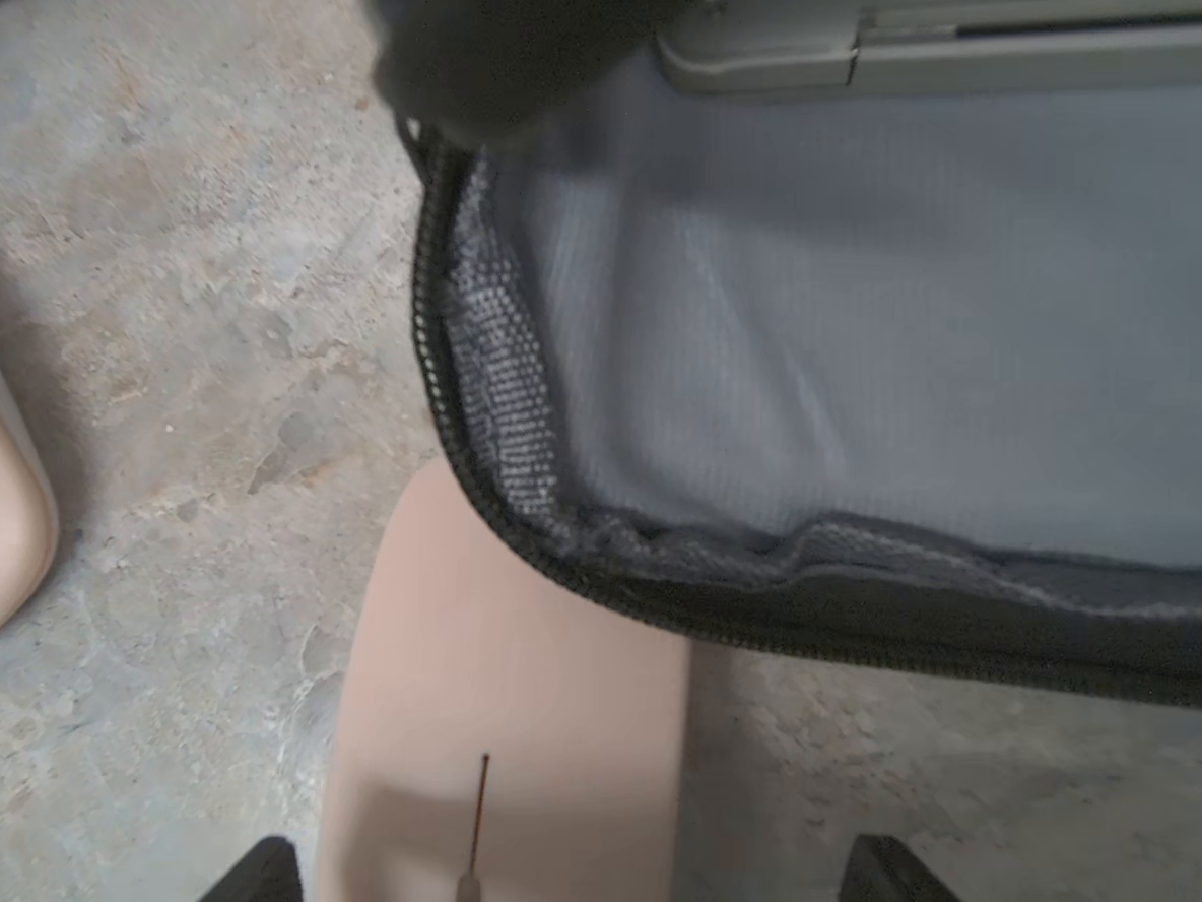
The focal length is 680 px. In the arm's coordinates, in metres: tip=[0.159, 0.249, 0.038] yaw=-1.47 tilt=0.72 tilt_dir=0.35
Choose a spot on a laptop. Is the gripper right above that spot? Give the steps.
Laptop: pixel (1106, 50)
Spot straight below the gripper: (593, 836)
Gap right in the picture ≈ 0.085 m
Gap up in the picture ≈ 0.114 m
Picture right, in the arm's axes = (cos(yaw), sin(yaw)) = (cos(-1.47), sin(-1.47)) = (0.101, -0.995)
Picture up, in the arm's axes = (-sin(yaw), cos(yaw)) = (0.995, 0.101)
Move = gap right * picture right + gap up * picture up = 0.085 * (0.101, -0.995) + 0.114 * (0.995, 0.101) = (0.122, -0.073) m
Target = tip + move = (0.159, 0.249) + (0.122, -0.073) = (0.281, 0.176) m
Length of the move = sqrt(0.122^2 + (-0.073)^2) = 0.142 m
Lined up (within 0.02 m)? 0.142 >= 0.02, so no
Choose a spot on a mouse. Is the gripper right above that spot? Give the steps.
Mouse: pixel (512, 756)
Spot straight below the gripper: (593, 836)
Gap right in the picture ≈ -0.012 m
Gap up in the picture ≈ 0.009 m
Picture right, in the arm's axes = (cos(yaw), sin(yaw)) = (cos(-1.47), sin(-1.47)) = (0.101, -0.995)
Picture up, in the arm's axes = (-sin(yaw), cos(yaw)) = (0.995, 0.101)
Move = gap right * picture right + gap up * picture up = -0.012 * (0.101, -0.995) + 0.009 * (0.995, 0.101) = (0.008, 0.013) m
Target = tip + move = (0.159, 0.249) + (0.008, 0.013) = (0.167, 0.262) m
Length of the move = sqrt(0.008^2 + 0.013^2) = 0.015 m
Lined up (within 0.02 m)? 0.015 < 0.02, so yes
